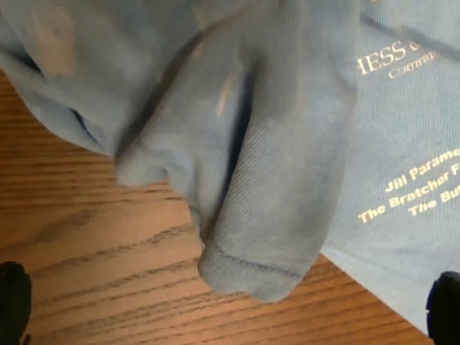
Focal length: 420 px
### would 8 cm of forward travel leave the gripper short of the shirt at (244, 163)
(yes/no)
no

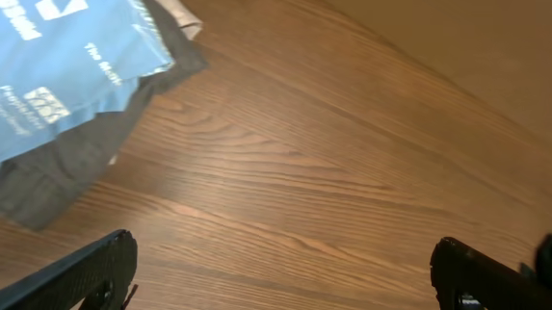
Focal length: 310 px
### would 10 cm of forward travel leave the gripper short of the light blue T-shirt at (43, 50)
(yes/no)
yes

